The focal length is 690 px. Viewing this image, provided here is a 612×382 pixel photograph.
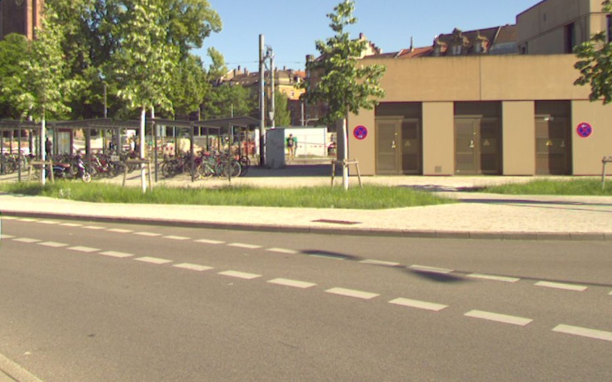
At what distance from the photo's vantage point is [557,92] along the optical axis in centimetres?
2771

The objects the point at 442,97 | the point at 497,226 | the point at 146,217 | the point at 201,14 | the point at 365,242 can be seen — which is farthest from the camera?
the point at 201,14

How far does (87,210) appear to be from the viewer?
14924 millimetres

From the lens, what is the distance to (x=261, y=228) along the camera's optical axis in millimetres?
12023

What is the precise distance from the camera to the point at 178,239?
35.4ft

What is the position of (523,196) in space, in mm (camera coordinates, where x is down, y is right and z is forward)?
(97, 5860, 20080)

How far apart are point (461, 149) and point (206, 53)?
49804 mm

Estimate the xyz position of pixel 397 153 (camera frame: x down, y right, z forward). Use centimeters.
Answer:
(-147, 349, 2810)

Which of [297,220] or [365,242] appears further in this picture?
[297,220]

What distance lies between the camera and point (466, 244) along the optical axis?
10878 millimetres

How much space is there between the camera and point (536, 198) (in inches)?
752

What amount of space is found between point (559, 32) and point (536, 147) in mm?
5627

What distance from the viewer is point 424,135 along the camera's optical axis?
27759 mm

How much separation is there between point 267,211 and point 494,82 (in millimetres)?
15537

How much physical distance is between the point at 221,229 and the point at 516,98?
61.3ft

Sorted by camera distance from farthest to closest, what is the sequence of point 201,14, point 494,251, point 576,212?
point 201,14 > point 576,212 > point 494,251

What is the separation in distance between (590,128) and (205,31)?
1979 inches

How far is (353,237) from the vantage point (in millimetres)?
11316

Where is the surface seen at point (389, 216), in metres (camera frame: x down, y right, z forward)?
(0.47, 1.62, 14.38)

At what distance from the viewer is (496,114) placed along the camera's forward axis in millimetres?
28072

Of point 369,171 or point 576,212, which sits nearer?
point 576,212

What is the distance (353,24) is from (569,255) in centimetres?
1276
